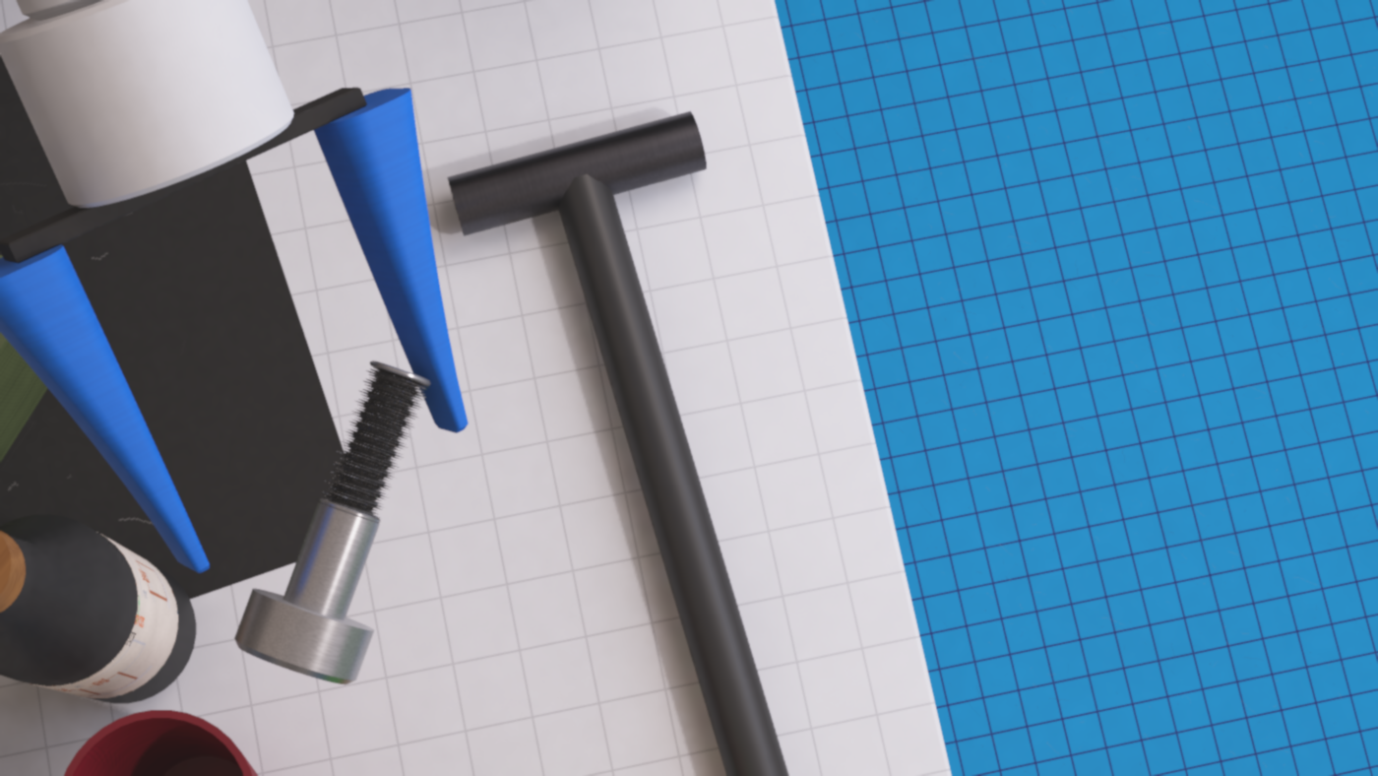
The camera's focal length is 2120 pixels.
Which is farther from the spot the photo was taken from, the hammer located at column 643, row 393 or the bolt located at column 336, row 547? hammer
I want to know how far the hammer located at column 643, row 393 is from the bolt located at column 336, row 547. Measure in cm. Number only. 29.0
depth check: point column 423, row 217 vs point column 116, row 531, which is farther point column 116, row 531
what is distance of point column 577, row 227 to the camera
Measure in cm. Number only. 91.2
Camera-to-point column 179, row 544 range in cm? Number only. 59.6
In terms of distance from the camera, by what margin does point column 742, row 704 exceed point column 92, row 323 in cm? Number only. 29.9
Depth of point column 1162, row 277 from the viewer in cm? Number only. 183.7
